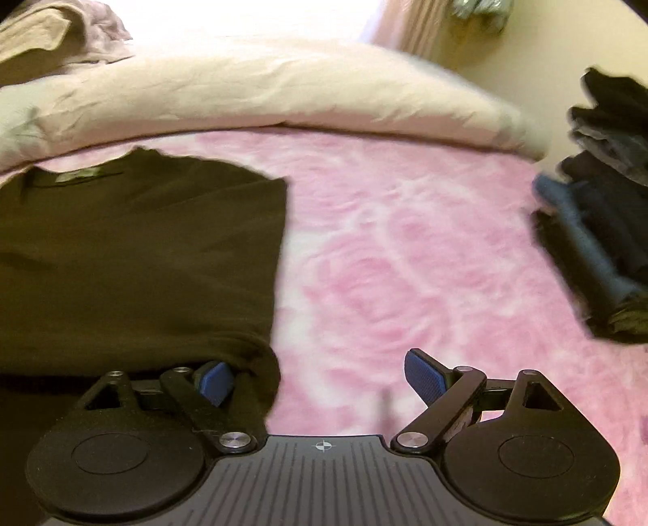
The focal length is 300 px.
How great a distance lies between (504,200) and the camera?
0.423 metres

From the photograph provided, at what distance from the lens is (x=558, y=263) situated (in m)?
0.333

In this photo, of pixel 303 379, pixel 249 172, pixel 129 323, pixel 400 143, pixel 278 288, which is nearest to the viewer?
pixel 129 323

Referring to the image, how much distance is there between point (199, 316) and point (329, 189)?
226 mm

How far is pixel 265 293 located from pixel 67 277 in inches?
5.21

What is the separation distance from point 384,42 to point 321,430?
73.87 inches

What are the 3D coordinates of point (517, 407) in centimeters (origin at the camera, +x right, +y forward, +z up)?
(5.3, 6.3, -3.3)

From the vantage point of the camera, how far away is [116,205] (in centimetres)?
20.5

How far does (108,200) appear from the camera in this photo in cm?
21.5

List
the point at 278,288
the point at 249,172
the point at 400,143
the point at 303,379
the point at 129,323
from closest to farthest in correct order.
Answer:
the point at 129,323, the point at 303,379, the point at 278,288, the point at 249,172, the point at 400,143

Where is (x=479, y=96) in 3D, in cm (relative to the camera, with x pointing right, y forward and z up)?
(36.3, 51.8, 41.7)

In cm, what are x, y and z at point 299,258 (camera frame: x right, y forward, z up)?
(-1.5, 24.5, 1.9)

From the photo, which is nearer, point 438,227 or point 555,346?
point 555,346

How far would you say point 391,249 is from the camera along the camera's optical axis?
0.902 feet

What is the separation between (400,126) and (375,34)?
135.4 cm

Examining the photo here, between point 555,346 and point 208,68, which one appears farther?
point 208,68

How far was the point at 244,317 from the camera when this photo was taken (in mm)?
156

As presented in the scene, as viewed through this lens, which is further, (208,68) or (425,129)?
(425,129)

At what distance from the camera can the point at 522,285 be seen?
284 mm

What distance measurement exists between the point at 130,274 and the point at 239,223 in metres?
0.098

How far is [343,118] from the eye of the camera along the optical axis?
16.83 inches

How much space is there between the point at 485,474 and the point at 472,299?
0.238 metres

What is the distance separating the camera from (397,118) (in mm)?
458
